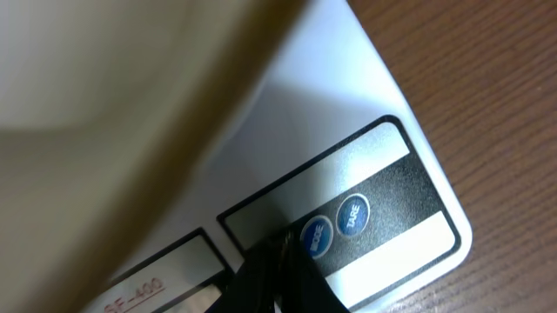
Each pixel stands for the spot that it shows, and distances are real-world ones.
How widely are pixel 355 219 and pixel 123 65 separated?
0.308 feet

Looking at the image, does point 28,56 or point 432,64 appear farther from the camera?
point 432,64

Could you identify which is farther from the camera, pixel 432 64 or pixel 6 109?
pixel 432 64

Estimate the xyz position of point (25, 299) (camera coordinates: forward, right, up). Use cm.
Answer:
(9.3, -8.4, -4.7)

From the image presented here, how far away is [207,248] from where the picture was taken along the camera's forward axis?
95mm

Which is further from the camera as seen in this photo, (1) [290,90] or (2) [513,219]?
(2) [513,219]

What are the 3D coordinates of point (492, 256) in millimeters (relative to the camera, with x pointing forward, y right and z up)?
(113, 85, -41)

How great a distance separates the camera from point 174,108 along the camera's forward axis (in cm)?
9.3

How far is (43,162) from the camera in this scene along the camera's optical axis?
0.294 ft

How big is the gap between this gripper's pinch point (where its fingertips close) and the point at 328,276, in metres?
0.019

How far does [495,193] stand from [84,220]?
0.495 feet

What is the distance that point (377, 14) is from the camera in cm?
11.1

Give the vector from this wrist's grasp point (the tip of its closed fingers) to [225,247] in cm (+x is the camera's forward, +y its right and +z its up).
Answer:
(0.0, -1.8, 0.3)

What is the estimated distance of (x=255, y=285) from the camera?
0.209 ft

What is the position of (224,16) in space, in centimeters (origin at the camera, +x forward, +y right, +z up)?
(9.6, -1.9, 4.8)

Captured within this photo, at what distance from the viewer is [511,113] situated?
4.36 inches

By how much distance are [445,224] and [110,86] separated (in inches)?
4.85

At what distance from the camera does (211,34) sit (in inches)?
3.76

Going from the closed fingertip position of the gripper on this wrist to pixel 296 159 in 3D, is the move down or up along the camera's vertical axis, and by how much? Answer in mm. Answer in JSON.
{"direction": "up", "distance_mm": 33}

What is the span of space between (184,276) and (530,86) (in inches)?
5.86

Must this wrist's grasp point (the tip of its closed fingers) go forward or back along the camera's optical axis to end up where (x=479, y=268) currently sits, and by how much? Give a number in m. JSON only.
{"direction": "forward", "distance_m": 0.018}

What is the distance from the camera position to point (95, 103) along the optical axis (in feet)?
0.306

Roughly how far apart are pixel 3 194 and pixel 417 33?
0.156 m

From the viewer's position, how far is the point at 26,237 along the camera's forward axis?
9.0 cm
